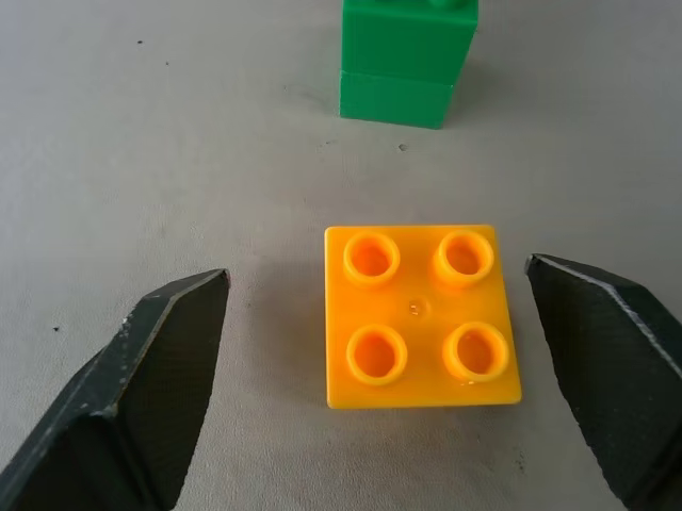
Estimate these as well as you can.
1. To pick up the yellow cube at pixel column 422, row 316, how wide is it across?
The width of the yellow cube at pixel column 422, row 316 is 38 mm.
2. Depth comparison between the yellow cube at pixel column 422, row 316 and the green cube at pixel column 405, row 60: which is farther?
Of the pair the yellow cube at pixel column 422, row 316 and the green cube at pixel column 405, row 60, the one farther out is the green cube.
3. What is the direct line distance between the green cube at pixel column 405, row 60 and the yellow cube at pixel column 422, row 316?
As the crow flies, the green cube at pixel column 405, row 60 to the yellow cube at pixel column 422, row 316 is 66 mm.
